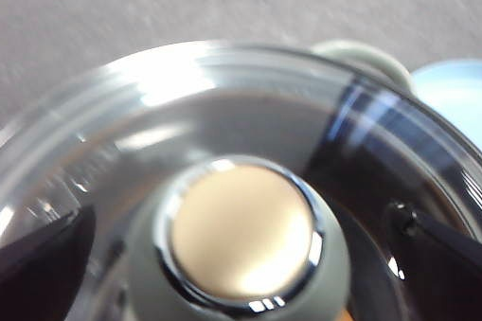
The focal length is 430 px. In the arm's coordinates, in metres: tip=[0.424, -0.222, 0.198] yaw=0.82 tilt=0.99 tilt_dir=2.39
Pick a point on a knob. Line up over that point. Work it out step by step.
Knob: pixel (240, 233)
Where the gripper would land: (241, 216)
Error right in the image ≈ -0.001 m
Error up in the image ≈ -0.011 m
Image right, in the arm's axes = (cos(yaw), sin(yaw)) = (cos(0.82), sin(0.82)) = (0.682, 0.731)
Image up, in the arm's axes = (-sin(yaw), cos(yaw)) = (-0.731, 0.682)
Move = error right × image right + error up × image up = -0.001 × (0.682, 0.731) + (-0.011) × (-0.731, 0.682) = (0.007, -0.008) m
New position = tip + move = (0.424, -0.222) + (0.007, -0.008) = (0.431, -0.230) m
Length of the move = √(0.007² + (-0.008)²) = 0.011 m
Lined up before moving (within 0.02 m)? 0.011 < 0.02, so yes
